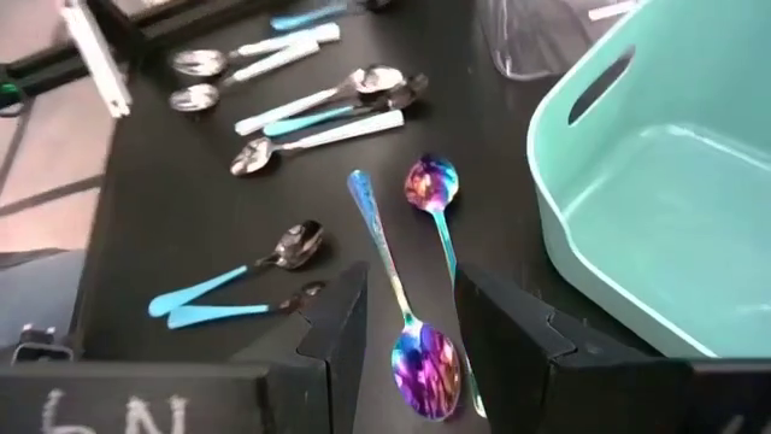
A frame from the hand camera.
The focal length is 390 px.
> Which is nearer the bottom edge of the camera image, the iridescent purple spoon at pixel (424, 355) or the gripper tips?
The iridescent purple spoon at pixel (424, 355)
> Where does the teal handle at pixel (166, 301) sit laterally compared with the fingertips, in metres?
0.201 m left
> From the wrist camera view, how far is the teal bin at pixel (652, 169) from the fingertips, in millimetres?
258 mm
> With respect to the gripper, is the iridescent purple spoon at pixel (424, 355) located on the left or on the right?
Right
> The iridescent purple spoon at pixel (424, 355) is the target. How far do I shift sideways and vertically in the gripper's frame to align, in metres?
0.015 m right, 0.111 m down
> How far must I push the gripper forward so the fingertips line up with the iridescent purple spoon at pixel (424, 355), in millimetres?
98 mm
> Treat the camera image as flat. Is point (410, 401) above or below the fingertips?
Below
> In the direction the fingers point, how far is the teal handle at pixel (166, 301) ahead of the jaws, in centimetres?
19.6 cm
